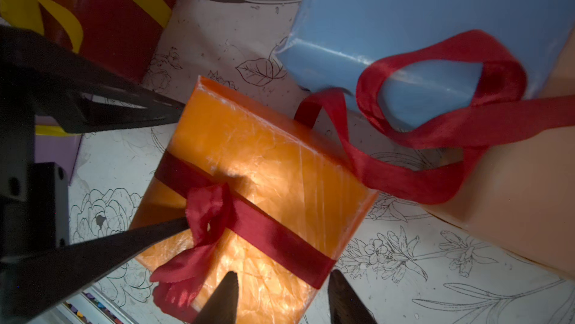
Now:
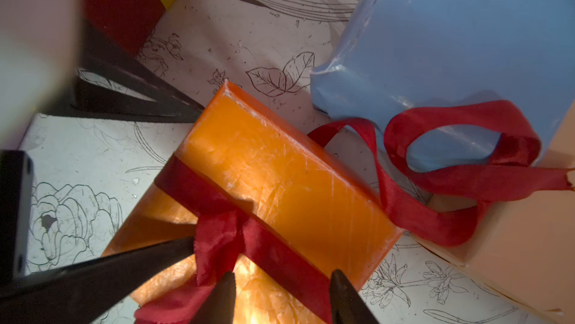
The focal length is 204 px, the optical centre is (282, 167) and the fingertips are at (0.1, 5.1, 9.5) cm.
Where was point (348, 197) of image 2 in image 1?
[316, 164]
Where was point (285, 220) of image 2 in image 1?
[261, 193]
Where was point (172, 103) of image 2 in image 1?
[158, 107]
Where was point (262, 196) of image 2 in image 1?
[240, 174]
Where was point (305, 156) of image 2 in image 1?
[273, 132]
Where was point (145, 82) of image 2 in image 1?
[126, 92]
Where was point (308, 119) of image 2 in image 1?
[297, 101]
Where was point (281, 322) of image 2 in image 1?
[269, 287]
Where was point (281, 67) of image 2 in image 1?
[266, 55]
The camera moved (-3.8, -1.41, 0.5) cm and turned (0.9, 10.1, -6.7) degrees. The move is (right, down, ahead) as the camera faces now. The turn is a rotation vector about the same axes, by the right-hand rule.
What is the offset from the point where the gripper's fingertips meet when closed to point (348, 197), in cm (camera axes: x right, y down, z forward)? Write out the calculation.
Same point in image 1: (316, 164)
Lens distortion: small
Without the rotation = (316, 164) rotated by (-0.9, -10.1, 6.7) degrees = (280, 169)
Parallax in x = 280 - 348 = -68 px
Pixels from centre = 280 - 282 = -2 px
Depth = (focal length * move right - pixels from centre * move ahead) / parallax = (204 * (-3.8) - (-2) * 0.5) / (-68) = (-775.2 - (-1)) / (-68) = -774.2 / (-68) = 11.4 cm
Right of the camera = (x - centre x) * depth / focal length = (348 - 282) * 11.4 / 204 = 3.7 cm
Down from the camera = (y - centre y) * depth / focal length = (197 - 167) * 11.4 / 204 = 1.7 cm
From the fingertips = (right, down, depth) - fingertips = (3.7, 1.7, 11.4) - (0.1, 5.1, 9.5) = (3.6, -3.4, 1.9) cm
Between the fingers? no
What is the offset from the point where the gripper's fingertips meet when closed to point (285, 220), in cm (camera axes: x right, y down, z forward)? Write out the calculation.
Same point in image 1: (261, 193)
Lens distortion: small
Without the rotation = (261, 193) rotated by (-0.9, -10.1, 6.7) degrees = (220, 192)
Parallax in x = 220 - 285 = -65 px
Pixels from centre = 220 - 282 = -62 px
Depth = (focal length * move right - pixels from centre * move ahead) / parallax = (204 * (-3.8) - (-62) * 0.5) / (-65) = (-775.2 - (-31)) / (-65) = -744.2 / (-65) = 11.4 cm
Right of the camera: about 0.2 cm
Down from the camera: about 2.8 cm
From the fingertips = (right, down, depth) - fingertips = (0.2, 2.8, 11.4) - (0.1, 5.1, 9.5) = (0.1, -2.3, 1.9) cm
Between the fingers? no
